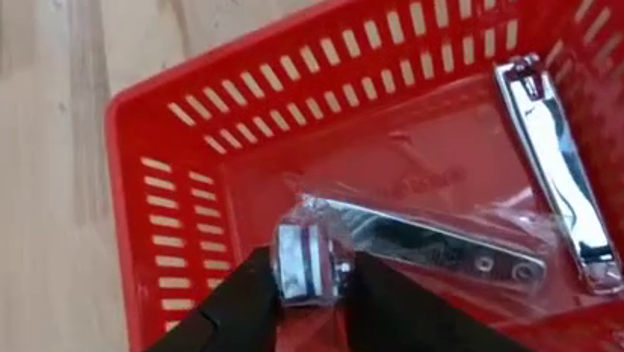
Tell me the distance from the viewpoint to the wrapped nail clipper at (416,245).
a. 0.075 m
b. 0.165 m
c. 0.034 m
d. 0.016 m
b
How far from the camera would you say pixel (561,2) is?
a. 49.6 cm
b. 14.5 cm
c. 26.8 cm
b
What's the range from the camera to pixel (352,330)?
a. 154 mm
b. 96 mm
b
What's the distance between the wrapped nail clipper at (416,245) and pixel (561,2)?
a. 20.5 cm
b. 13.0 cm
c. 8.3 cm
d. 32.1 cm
c
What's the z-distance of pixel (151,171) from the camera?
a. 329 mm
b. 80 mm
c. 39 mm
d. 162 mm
d
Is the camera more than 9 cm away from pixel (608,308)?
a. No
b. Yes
b
